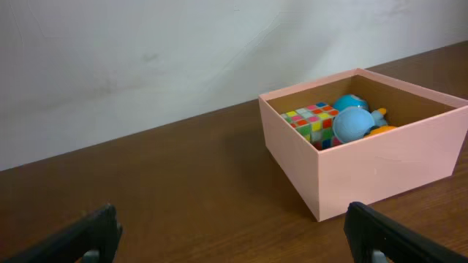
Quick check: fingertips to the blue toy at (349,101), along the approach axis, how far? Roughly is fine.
Still 30 centimeters.
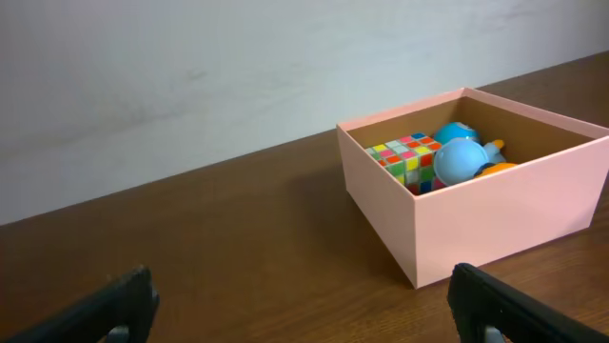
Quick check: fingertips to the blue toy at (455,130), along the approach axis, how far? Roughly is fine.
Still 30 centimeters.
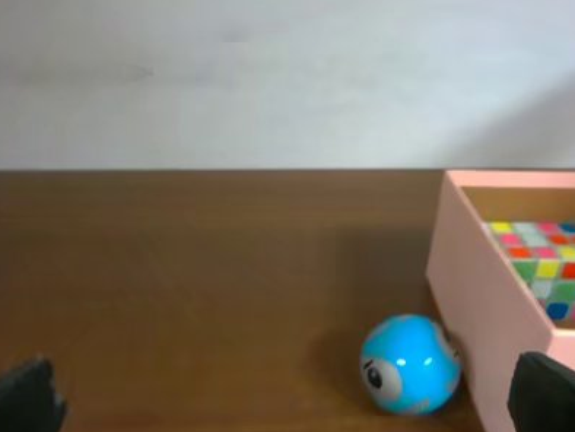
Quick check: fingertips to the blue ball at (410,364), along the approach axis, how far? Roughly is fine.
Still 13 centimeters.
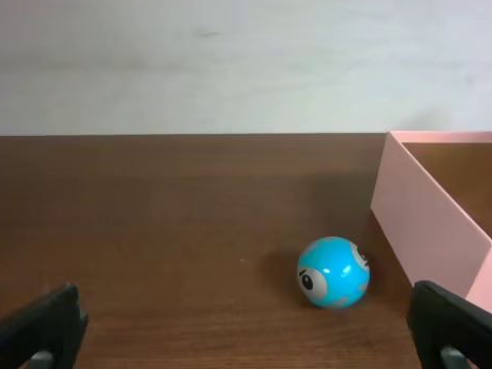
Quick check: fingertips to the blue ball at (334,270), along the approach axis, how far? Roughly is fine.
Still 14 centimeters.
